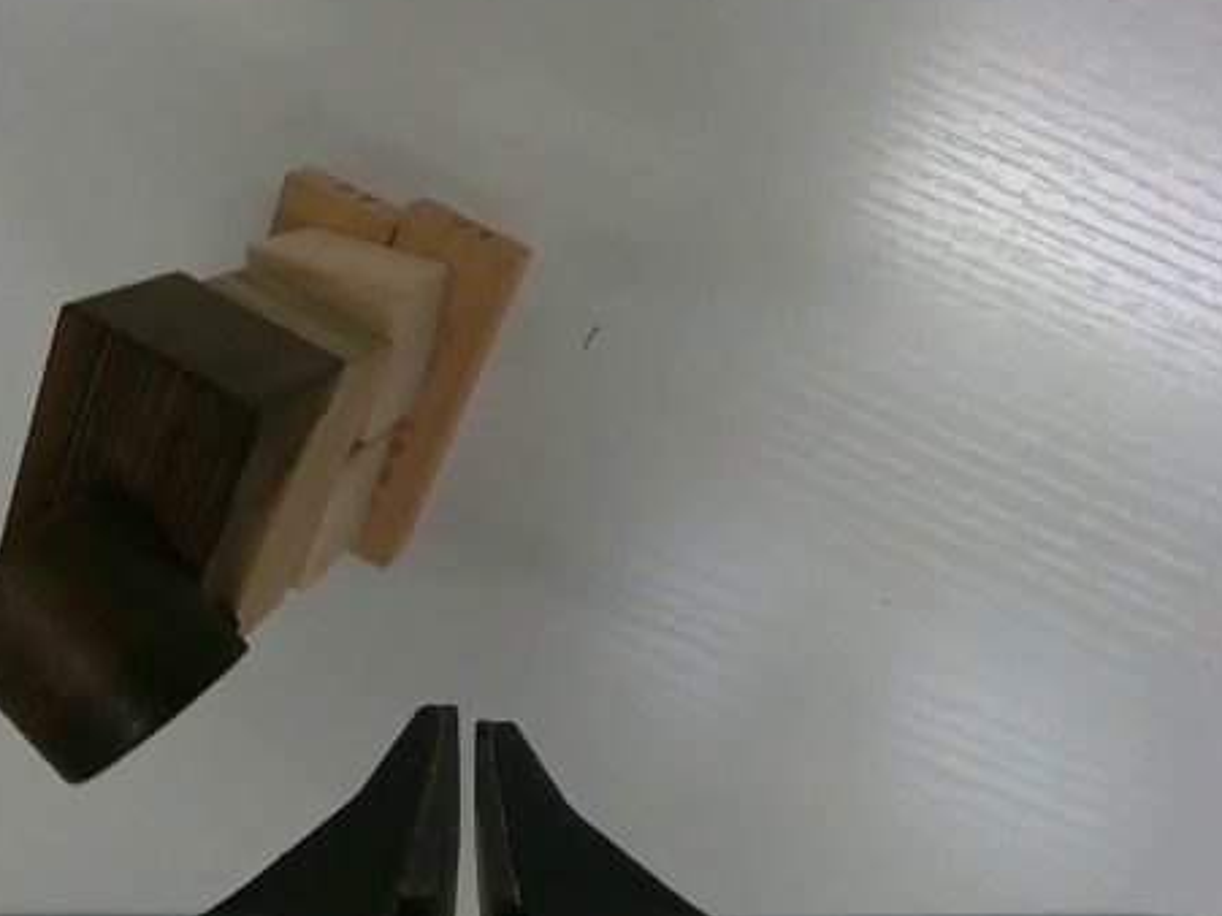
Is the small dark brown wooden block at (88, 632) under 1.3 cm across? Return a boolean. false
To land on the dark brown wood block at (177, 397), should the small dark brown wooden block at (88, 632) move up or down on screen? up
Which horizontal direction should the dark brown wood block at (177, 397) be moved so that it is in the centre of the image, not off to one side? right
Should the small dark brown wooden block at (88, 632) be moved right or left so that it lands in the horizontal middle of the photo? right
